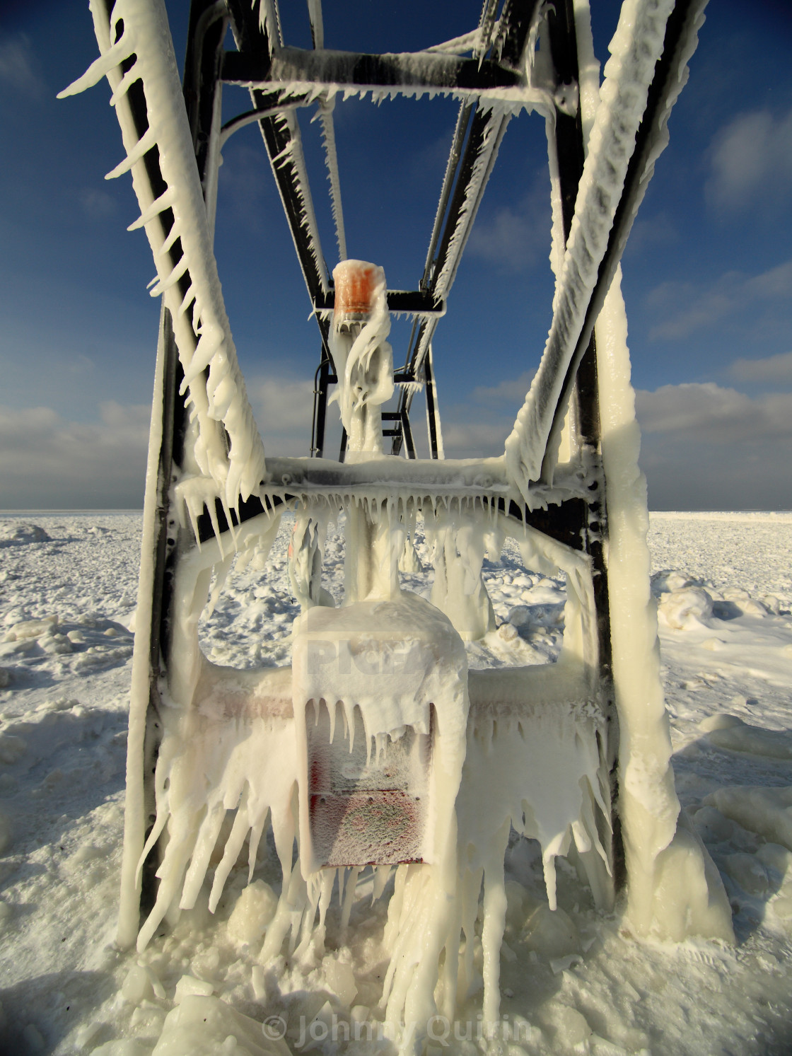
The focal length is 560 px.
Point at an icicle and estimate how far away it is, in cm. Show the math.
Pixel: (100, 66)
Opposite edges: (59, 98), (131, 41)
Size in pixels = √((131 - 59)² + (98 - 41)²) = 92 px
True size ≈ 14.3 cm
Distance from the camera = focal length · true size / size in pixels = 560 · 14.3 / 92 = 87.0 cm
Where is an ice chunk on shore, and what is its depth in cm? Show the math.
Pixel: (252, 912)
Opposite edges: (239, 941), (266, 884)
Size in pixels = √((266 - 239)² + (941 - 884)²) = 63 px
True size ≈ 19.1 cm
Distance from the camera = focal length · true size / size in pixels = 560 · 19.1 / 63 = 169.8 cm
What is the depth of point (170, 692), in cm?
165.4
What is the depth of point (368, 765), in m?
1.518
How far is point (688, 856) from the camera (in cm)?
165.5
